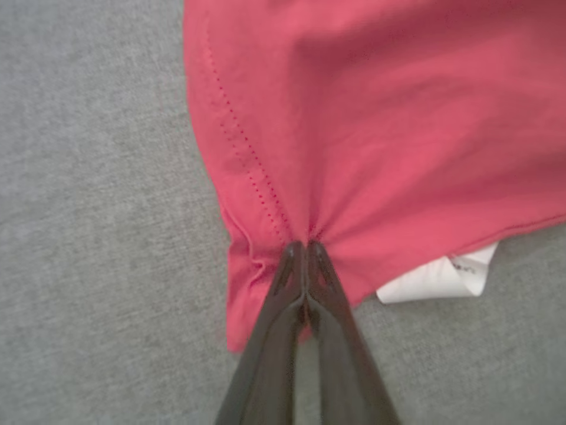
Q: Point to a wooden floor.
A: I'd need a view that shows the wooden floor, and this one doesn't.
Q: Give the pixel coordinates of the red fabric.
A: x=411, y=136
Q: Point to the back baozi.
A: I'd need a view that shows the back baozi, and this one doesn't.
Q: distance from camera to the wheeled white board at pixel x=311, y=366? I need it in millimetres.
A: I can't tell, because I don't see any wheeled white board.
